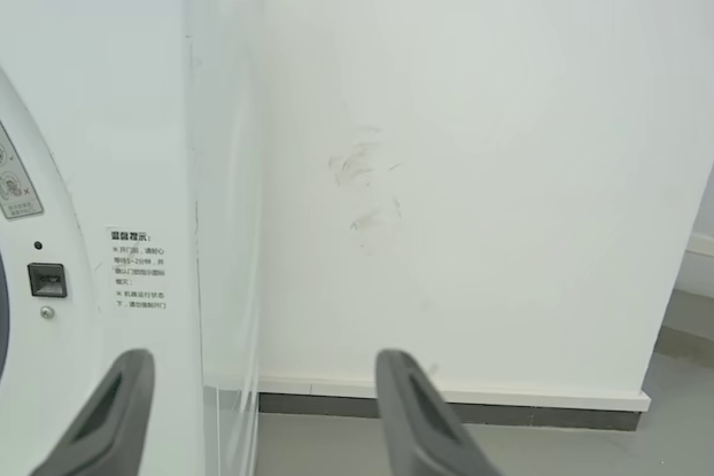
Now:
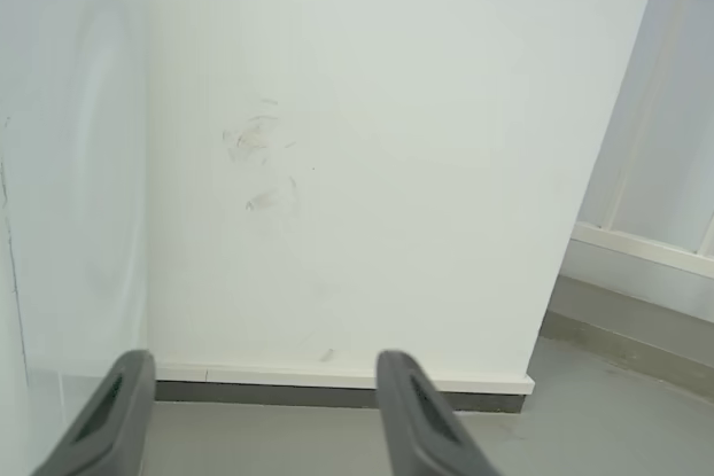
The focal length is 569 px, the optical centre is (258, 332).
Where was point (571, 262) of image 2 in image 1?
[687, 275]
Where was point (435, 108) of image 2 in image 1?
[540, 125]
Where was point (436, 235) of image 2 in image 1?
[543, 249]
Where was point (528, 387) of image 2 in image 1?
[644, 404]
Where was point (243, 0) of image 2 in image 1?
[351, 36]
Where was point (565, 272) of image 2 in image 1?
[681, 285]
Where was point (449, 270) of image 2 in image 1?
[556, 283]
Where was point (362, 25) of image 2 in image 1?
[465, 51]
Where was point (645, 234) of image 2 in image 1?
out of view
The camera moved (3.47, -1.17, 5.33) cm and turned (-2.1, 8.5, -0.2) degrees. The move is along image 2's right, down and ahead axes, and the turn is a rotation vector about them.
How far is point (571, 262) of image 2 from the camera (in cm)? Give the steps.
Same point in image 1: (687, 275)
Lens distortion: small
With the camera's turn undone = (687, 275) rotated by (2.1, -8.5, 0.2) degrees = (569, 261)
Parallax in x = 569 − 571 = -2 px, too small to triangulate
Depth by eye ≈ 159.4 cm
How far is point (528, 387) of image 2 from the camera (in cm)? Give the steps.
Same point in image 1: (644, 404)
Lens distortion: small
With the camera's turn undone = (644, 404) rotated by (2.1, -8.5, 0.2) degrees = (530, 379)
Parallax in y = 379 − 387 = -8 px, too small to triangulate
Depth by eye ≈ 106.7 cm
